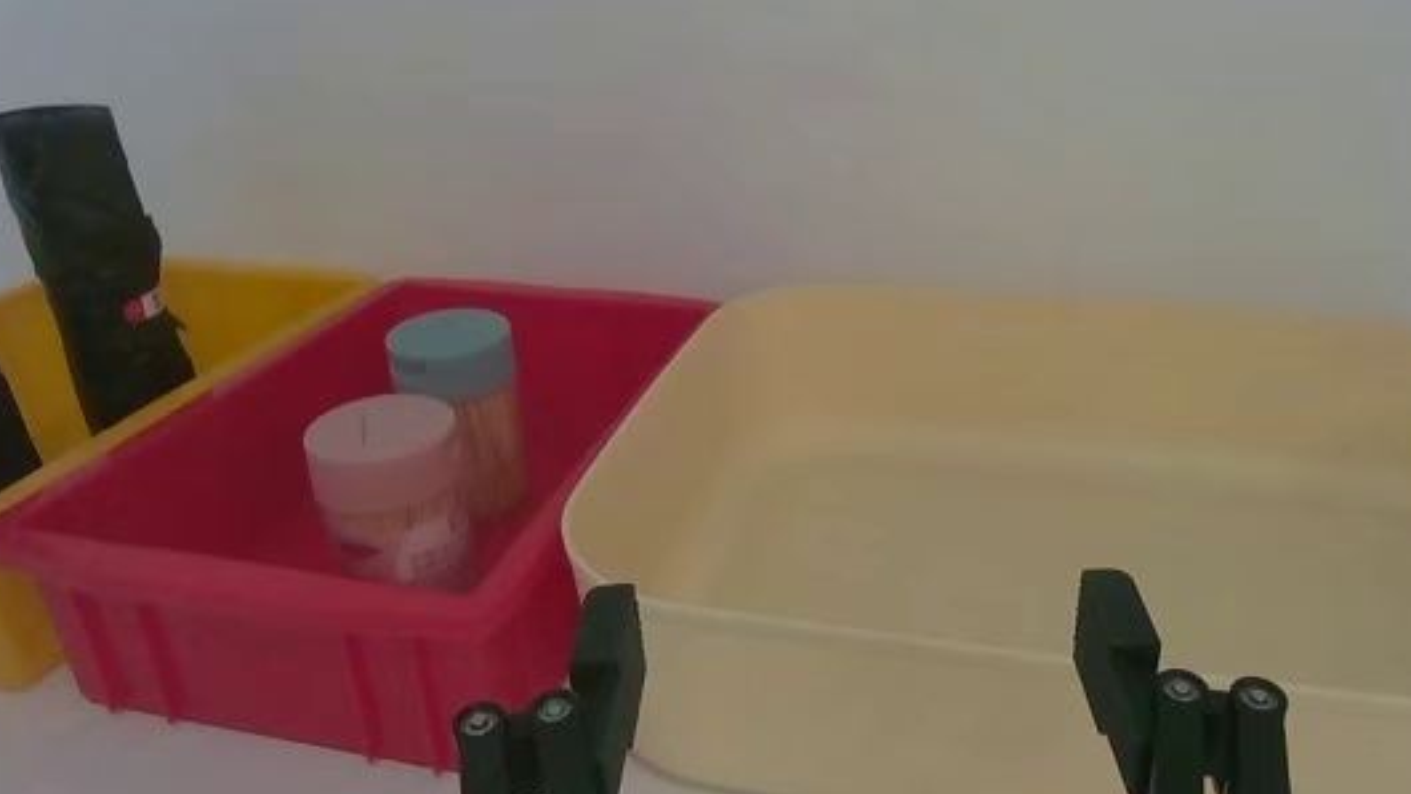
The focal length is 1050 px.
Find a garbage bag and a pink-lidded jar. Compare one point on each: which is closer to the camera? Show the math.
Garbage bag: pixel (91, 238), depth: about 42.9 cm
Pink-lidded jar: pixel (387, 464), depth: about 33.8 cm
Compare the depths: 33.8 < 42.9
Closer to the camera: pink-lidded jar
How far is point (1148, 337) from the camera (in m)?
0.458
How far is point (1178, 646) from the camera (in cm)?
37.8
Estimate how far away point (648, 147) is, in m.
0.519
